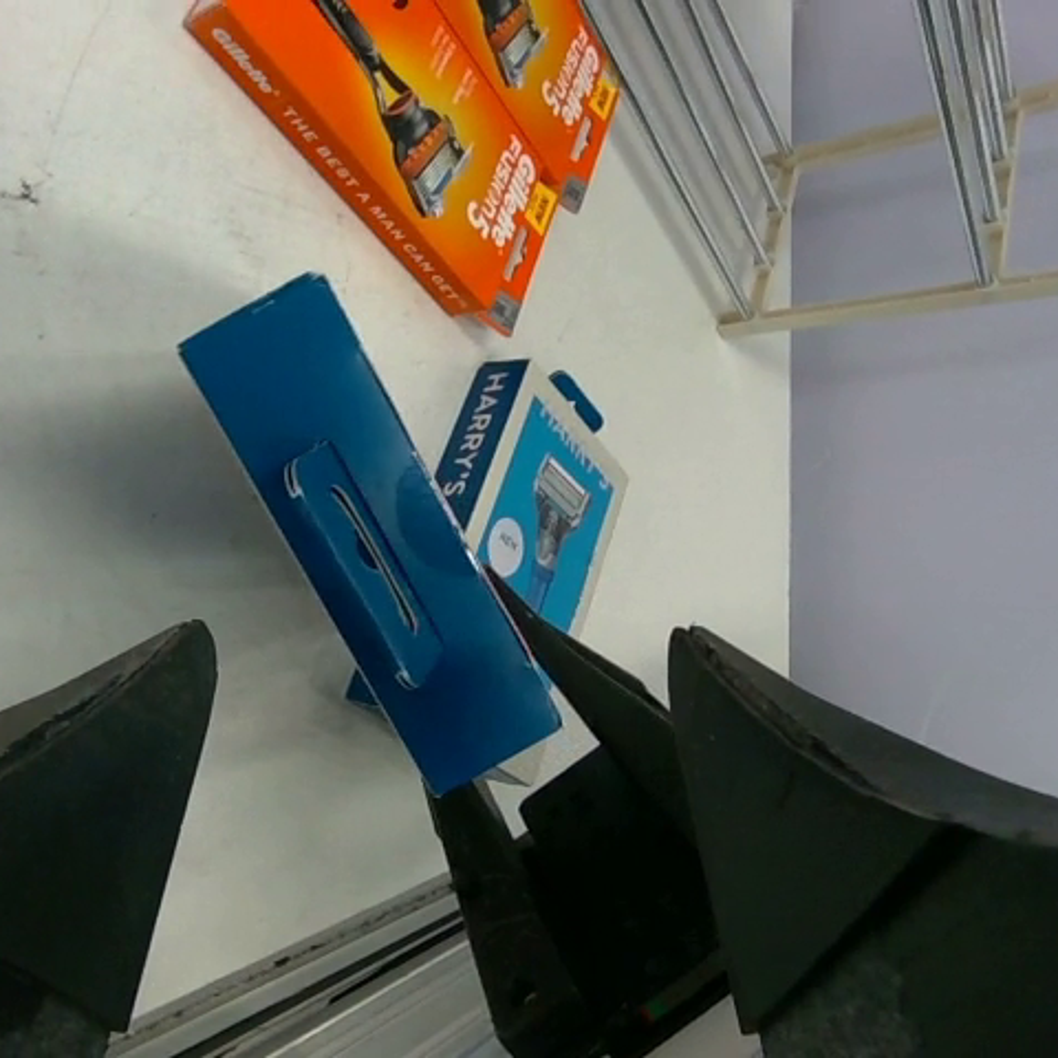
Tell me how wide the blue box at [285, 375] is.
32 millimeters
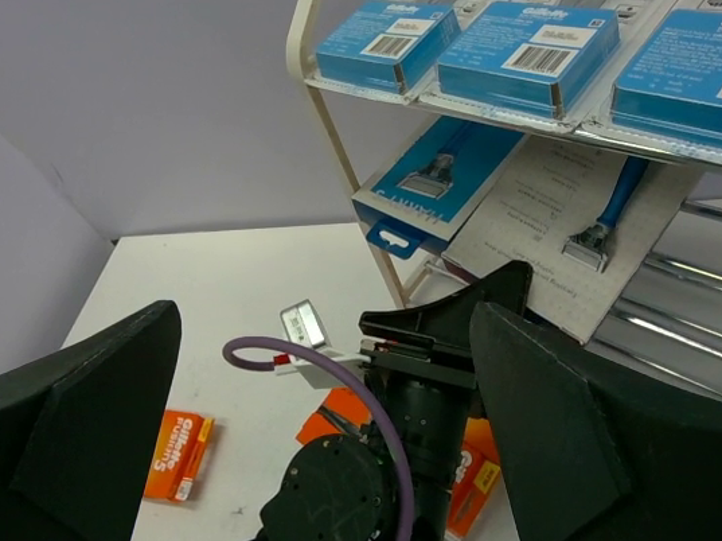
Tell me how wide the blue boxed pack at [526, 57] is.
90 millimeters
